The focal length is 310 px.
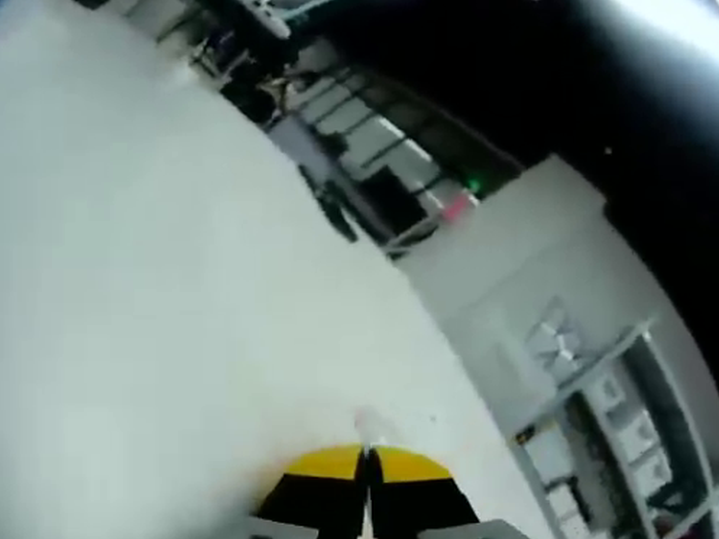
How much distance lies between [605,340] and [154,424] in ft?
9.110

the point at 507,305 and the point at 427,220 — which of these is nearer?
the point at 507,305

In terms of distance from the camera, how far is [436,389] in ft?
1.187

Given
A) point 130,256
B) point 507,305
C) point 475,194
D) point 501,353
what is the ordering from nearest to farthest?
point 130,256 → point 501,353 → point 507,305 → point 475,194

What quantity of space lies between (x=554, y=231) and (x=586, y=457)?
6.352 feet

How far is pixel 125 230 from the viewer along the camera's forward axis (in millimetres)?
97

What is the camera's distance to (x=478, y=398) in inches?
27.00

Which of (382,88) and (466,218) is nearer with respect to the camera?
(466,218)

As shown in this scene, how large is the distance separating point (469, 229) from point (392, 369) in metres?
2.605

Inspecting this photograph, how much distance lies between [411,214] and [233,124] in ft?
8.346

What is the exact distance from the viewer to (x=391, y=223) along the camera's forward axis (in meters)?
2.835

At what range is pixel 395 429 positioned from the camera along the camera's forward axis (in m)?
0.191

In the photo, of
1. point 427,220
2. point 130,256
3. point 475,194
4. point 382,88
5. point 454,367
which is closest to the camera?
point 130,256

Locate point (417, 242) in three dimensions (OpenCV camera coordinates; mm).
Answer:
(523, -254, 2753)

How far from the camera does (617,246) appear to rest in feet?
6.733

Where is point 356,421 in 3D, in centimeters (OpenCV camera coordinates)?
(-0.2, 8.5, 15.8)

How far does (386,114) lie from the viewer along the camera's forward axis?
13.345 feet

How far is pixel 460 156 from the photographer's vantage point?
3409 mm

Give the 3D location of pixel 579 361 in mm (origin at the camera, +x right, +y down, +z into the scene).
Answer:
(1760, 684, 1907)

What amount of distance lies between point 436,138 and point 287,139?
2175mm

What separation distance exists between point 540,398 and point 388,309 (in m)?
0.915

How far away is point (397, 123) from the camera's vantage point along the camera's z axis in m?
3.943

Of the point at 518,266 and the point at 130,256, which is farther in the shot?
the point at 518,266
